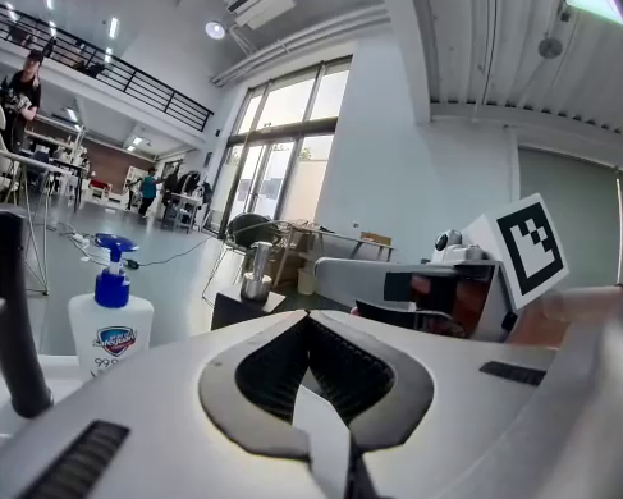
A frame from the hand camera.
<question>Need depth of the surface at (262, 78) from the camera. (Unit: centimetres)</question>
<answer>387 cm</answer>
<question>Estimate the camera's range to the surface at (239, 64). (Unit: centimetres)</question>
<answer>355 cm</answer>
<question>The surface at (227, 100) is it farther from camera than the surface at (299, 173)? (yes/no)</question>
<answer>Yes</answer>
